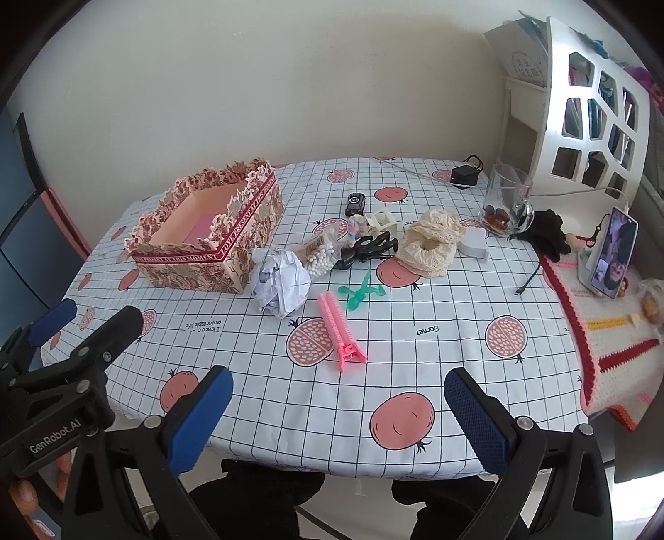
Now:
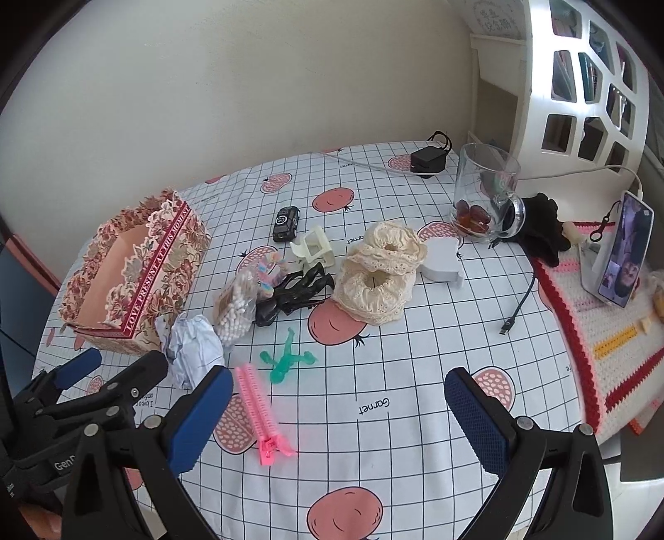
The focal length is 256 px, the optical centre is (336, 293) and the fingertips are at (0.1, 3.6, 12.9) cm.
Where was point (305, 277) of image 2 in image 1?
[376, 239]
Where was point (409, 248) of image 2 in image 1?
[453, 229]
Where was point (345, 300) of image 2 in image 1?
[407, 257]
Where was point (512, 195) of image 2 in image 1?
[526, 200]
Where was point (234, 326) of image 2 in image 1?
[322, 263]
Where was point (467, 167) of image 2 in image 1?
[494, 182]
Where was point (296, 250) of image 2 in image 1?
[368, 221]
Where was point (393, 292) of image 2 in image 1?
[442, 254]
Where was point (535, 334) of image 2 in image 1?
[540, 301]
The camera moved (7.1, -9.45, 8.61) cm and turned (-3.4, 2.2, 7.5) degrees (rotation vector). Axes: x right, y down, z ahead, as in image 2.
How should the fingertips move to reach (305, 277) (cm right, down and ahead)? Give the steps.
Match in image 1: (376, 239)
Lens distortion: small
With the camera's turn undone = (376, 239) rotated by (3.4, -2.2, -7.5) degrees = (358, 219)
Disparity in y = 219 − 277 = -58 px
Pixels from centre = 219 − 293 = -74 px
Depth = (focal length × move down − pixels from centre × move ahead) ÷ disparity = (256 × (-9.45) − (-74) × 8.61) ÷ (-58) = (-2419.2 − (-637.14)) ÷ (-58) = -1782.06 ÷ (-58) = 30.7 cm
Right of the camera = (x − centre x) × depth ÷ focal length = (305 − 336) × 30.7 ÷ 256 = -3.7 cm
Down from the camera = (y − centre y) × depth ÷ focal length = (277 − 293) × 30.7 ÷ 256 = -1.9 cm
Offset = (right, down, depth) − fingertips = (-3.7, -1.9, 30.7) − (0.1, 3.6, 12.9) = (-3.8, -5.5, 17.8) cm
Between the fingers? no
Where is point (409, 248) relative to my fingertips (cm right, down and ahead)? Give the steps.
Match in image 1: (453, 229)
Lens distortion: too large to triangulate
Estimated depth ≈ 27.8 cm
Right of the camera ≈ 8.3 cm
Down from the camera ≈ -5.1 cm
Offset = (right, down, depth) − fingertips = (8.3, -5.1, 27.8) − (0.1, 3.6, 12.9) = (8.2, -8.7, 14.9) cm
Between the fingers? no
